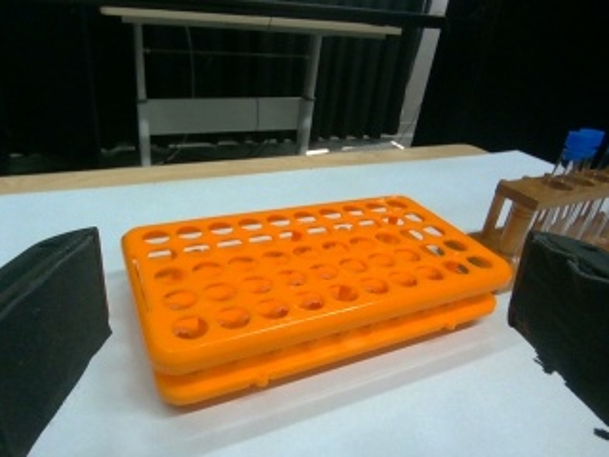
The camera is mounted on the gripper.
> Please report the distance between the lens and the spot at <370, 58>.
approx. 247.3 cm
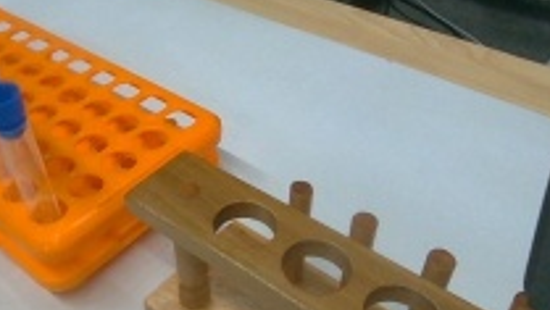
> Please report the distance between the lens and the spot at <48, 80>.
approx. 34.2 cm
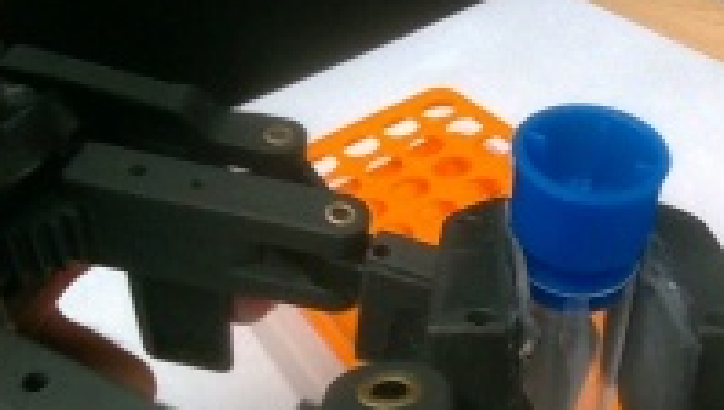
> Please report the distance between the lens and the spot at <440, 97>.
approx. 40.4 cm
